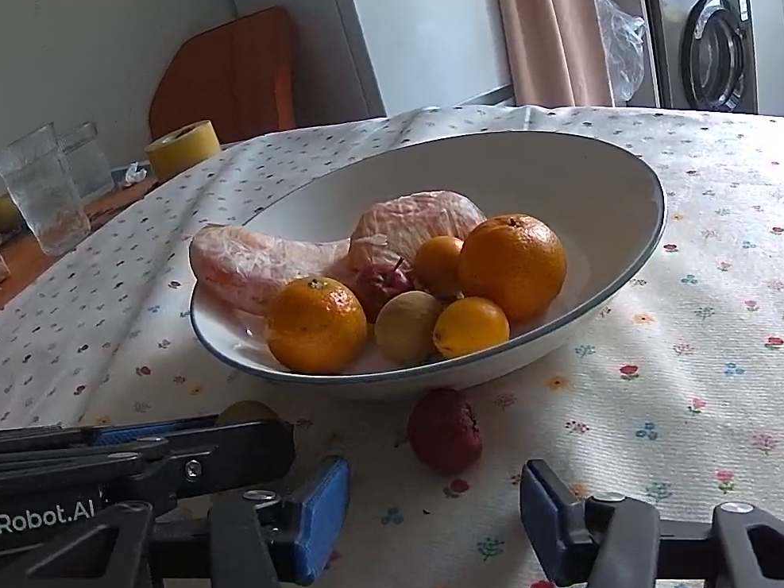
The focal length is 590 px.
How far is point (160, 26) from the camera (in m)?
1.182
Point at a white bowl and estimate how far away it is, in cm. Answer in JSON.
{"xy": [575, 176], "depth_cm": 27.8}
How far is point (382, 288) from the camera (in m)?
0.233
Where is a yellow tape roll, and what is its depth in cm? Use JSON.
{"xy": [181, 145], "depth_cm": 56.1}
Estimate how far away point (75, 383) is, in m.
0.284
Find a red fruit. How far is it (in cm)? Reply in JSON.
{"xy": [444, 430], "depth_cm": 17.4}
